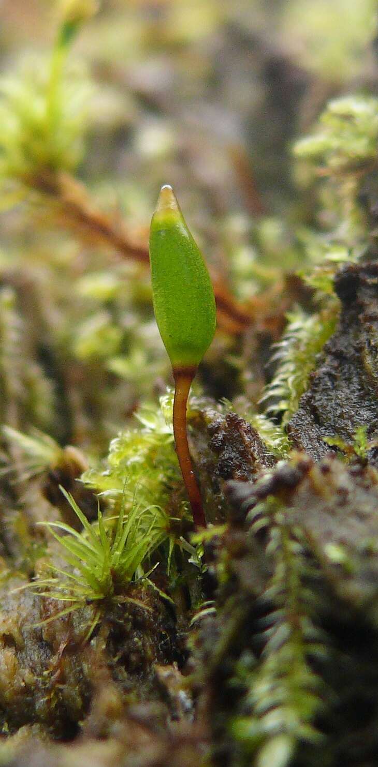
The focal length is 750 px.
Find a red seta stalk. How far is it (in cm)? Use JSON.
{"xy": [182, 441], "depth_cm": 2.8}
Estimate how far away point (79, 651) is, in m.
0.027
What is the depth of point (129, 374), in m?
0.042
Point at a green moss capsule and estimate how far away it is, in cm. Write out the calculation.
Position in the image: (182, 319)
Endpoints: (171, 188), (196, 526)
Apparent size = √((196 - 171)² + (526 - 188)²) = 339 px
Actual size ≈ 1.2 cm
Distance = focal length × actual size / apparent size = 750 × 1.2 / 339 = 2.7 cm
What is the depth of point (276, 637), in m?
0.022
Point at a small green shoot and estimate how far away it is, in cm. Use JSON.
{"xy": [103, 554], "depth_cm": 2.7}
